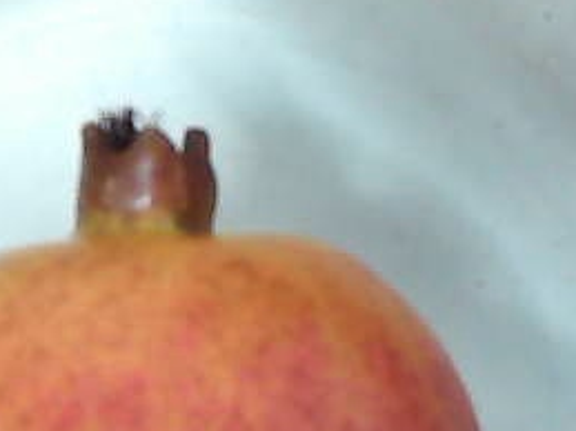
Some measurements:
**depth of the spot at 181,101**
approximately 17.3 cm

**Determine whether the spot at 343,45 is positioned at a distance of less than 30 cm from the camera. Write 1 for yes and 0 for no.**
1

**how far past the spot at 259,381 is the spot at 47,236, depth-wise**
approximately 7.8 cm

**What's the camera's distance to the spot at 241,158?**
approximately 17.2 cm

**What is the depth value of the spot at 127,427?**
approximately 8.7 cm

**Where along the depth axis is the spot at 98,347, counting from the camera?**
approximately 9.1 cm

